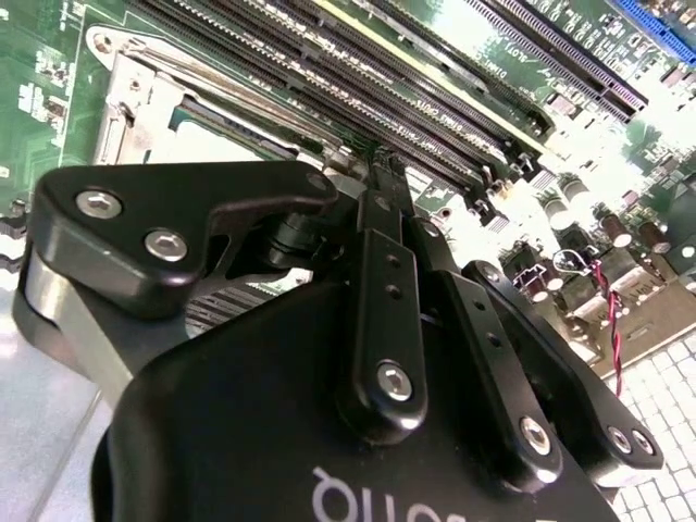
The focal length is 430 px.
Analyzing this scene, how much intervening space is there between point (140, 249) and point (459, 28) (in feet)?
0.35

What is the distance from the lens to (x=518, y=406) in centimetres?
7.7

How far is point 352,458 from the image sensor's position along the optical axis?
0.205 ft

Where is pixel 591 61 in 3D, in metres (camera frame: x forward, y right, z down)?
(0.117, 0.068, -0.055)

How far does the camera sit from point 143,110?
0.443ft

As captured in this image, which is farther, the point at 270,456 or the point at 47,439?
the point at 47,439

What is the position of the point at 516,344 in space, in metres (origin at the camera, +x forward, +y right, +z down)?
(0.112, 0.044, 0.022)

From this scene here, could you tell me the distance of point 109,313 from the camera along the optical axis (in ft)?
0.24

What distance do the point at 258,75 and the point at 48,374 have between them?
145mm

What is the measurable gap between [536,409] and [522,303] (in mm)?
47

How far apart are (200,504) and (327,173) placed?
0.382 feet

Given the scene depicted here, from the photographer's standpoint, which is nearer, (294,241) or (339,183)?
(294,241)

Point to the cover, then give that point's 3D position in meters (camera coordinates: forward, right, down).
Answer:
(143, 104), at (0.134, -0.063, -0.048)

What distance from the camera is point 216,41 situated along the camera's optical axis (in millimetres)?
125

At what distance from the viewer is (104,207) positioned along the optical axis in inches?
2.91

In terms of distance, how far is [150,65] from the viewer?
12.9 centimetres

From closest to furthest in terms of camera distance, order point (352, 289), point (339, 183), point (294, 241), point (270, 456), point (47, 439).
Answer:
point (270, 456)
point (352, 289)
point (294, 241)
point (339, 183)
point (47, 439)

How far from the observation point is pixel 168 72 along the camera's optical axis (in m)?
0.13
